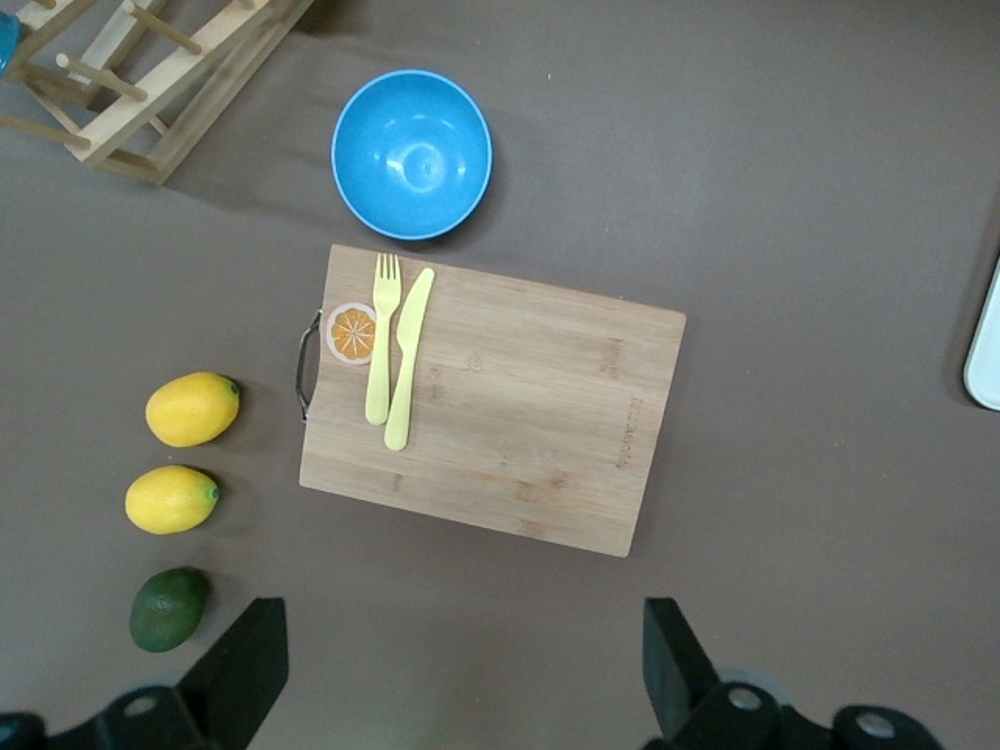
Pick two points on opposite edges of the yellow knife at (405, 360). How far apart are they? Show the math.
Real span: about 16.8 cm
Edge pixels: (391, 449), (420, 271)
Apparent span = sqrt((420 - 391)^2 + (449 - 271)^2) = 180 px
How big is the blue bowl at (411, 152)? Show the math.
Real span: about 13.4 cm
Edge pixels: (411, 71), (411, 239)
Apparent span = 239 - 71 = 168 px
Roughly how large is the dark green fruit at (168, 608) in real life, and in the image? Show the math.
Real span: about 8.3 cm
Edge pixels: (154, 651), (182, 567)
Apparent span = sqrt((182 - 154)^2 + (651 - 567)^2) = 89 px
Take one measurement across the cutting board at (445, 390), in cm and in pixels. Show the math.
Real span: about 32.2 cm
Edge pixels: (320, 363), (657, 436)
Apparent span = sqrt((657 - 320)^2 + (436 - 363)^2) = 345 px
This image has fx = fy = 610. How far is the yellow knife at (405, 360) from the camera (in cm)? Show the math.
Distance = focal length * real span / apparent span = 610 * 16.8 / 180 = 56.9 cm
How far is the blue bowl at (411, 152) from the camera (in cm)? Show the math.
Distance = focal length * real span / apparent span = 610 * 13.4 / 168 = 48.7 cm
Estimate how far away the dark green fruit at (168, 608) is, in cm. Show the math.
Distance = focal length * real span / apparent span = 610 * 8.3 / 89 = 56.9 cm
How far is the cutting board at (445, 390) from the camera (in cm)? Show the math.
Distance = focal length * real span / apparent span = 610 * 32.2 / 345 = 56.9 cm
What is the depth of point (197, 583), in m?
0.611
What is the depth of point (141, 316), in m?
0.590
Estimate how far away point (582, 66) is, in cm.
52.2
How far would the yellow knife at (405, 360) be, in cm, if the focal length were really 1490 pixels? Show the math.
Distance = focal length * real span / apparent span = 1490 * 16.8 / 180 = 139.1 cm
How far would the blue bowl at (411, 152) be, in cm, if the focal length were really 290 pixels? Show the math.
Distance = focal length * real span / apparent span = 290 * 13.4 / 168 = 23.1 cm
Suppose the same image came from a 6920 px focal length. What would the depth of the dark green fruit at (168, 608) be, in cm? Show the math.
Distance = focal length * real span / apparent span = 6920 * 8.3 / 89 = 645.3 cm
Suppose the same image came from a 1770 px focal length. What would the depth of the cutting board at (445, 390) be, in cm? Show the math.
Distance = focal length * real span / apparent span = 1770 * 32.2 / 345 = 165.2 cm
